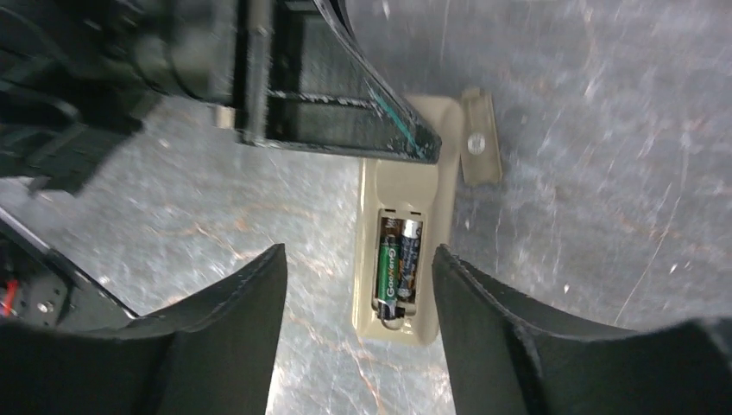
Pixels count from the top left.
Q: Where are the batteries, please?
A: In the remote's open compartment
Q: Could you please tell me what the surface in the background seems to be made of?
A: It seems to be made of grey marble or a similar veined stone.
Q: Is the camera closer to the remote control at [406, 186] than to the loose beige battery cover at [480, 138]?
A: Yes
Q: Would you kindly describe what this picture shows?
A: A beige remote control lies face down on a grey veined surface with its battery compartment open, two batteries inside and its cover beside it, while black gripper parts show around the edges.
